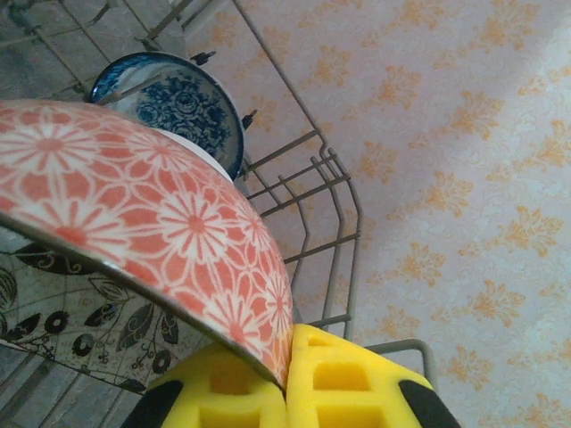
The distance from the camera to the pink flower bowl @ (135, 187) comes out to 2 inches.
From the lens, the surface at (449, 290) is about 17 inches away.
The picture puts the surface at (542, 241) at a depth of 15 inches.
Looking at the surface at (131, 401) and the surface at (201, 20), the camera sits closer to the surface at (131, 401).
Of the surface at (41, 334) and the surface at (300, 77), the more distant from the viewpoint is the surface at (300, 77).
